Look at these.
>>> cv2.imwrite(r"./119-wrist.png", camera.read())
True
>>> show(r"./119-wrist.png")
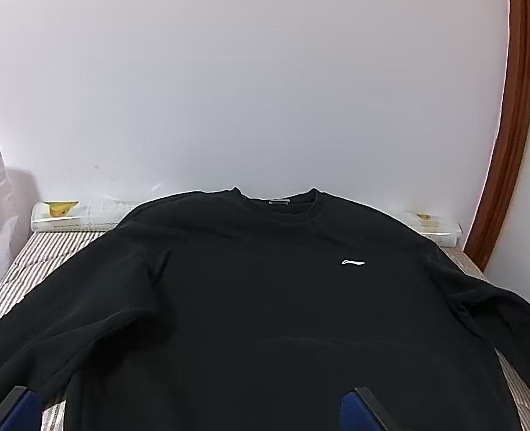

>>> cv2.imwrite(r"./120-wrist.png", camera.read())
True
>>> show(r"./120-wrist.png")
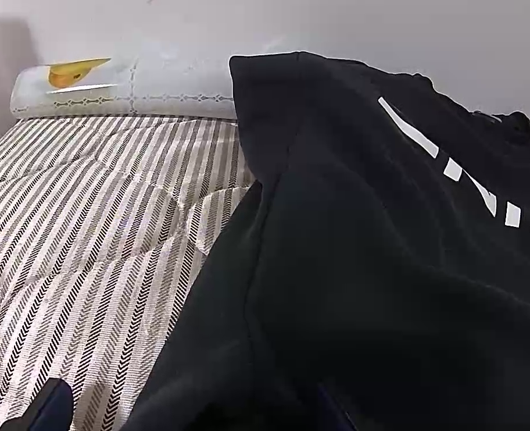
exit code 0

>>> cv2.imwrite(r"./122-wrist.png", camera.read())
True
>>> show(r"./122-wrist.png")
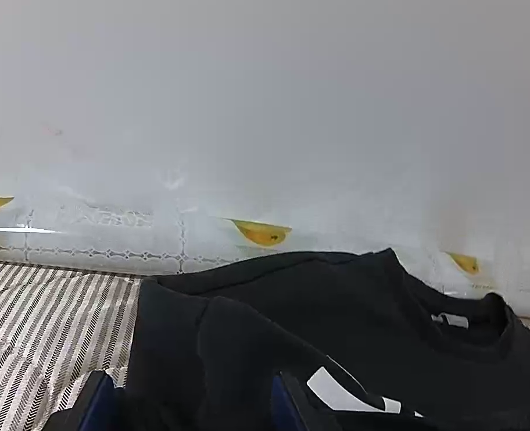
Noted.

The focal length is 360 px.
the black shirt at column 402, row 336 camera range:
0.236 m
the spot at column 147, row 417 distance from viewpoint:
0.122 m
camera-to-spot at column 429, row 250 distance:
0.365 m
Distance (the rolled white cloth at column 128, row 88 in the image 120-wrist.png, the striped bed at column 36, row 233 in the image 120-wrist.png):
0.155 m
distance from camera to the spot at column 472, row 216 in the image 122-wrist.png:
0.397 m
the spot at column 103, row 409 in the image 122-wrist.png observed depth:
0.093 m
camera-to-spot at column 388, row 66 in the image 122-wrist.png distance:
0.324 m
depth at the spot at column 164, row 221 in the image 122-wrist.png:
0.278 m
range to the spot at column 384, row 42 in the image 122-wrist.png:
0.315 m
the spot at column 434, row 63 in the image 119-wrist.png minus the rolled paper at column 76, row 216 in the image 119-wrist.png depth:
0.087 m
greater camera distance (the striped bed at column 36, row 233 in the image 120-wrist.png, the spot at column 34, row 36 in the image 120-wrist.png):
the spot at column 34, row 36 in the image 120-wrist.png
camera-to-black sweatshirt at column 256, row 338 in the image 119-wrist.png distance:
0.406 m
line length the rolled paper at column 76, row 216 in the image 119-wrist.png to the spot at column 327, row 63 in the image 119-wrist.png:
0.534 m
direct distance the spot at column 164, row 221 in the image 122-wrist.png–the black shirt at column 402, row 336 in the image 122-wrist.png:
0.202 m
